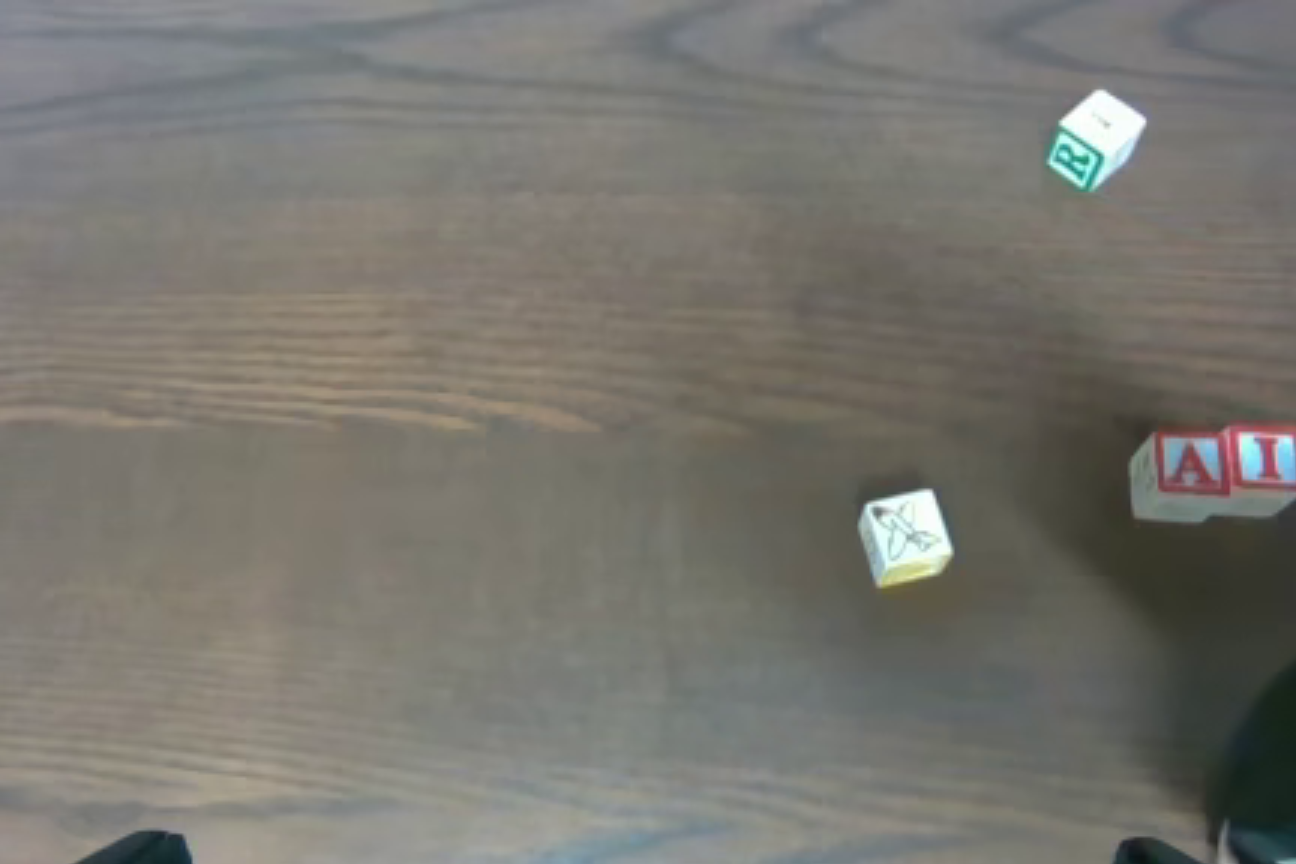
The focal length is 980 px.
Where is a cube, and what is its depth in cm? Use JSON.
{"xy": [1099, 133], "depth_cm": 47.1}
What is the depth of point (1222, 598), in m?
0.420
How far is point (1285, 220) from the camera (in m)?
0.477
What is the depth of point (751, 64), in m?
0.547
